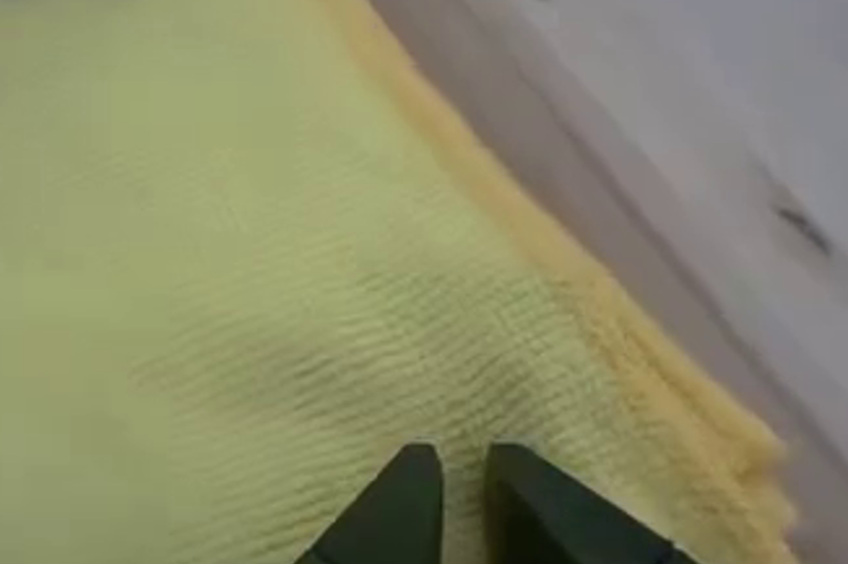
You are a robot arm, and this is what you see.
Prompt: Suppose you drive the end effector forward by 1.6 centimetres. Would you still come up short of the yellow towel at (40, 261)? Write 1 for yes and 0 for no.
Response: 1

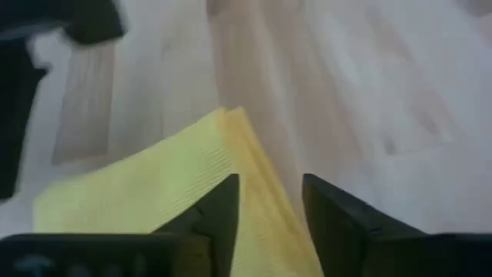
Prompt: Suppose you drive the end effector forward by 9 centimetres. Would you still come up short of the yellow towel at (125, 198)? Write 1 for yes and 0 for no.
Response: 0

